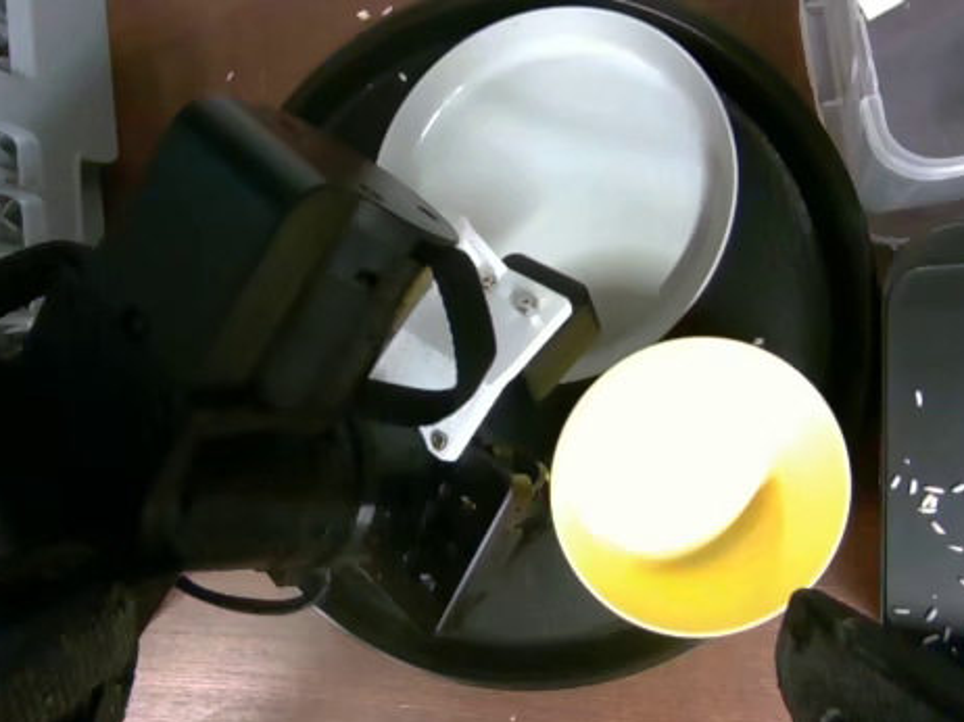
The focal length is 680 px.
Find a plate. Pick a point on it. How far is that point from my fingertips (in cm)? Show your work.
Where the fingertips would meet: at (451, 622), depth ~ 9.5 cm
Plate: at (558, 136), depth ~ 35.0 cm
Forward = object depth - fingertip depth = 35.0 - 9.5 = 25.5 cm
Right of the fingertips ~ 5.5 cm
Down from the fingertips ~ -15.8 cm
Total distance = sqrt(forward**2 + right**2 + down**2) = sqrt(25.5**2 + 5.5**2 + (-15.8)**2) = 30.5 cm
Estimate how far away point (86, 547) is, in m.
0.136
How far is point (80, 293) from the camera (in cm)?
14.3
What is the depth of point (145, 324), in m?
0.136
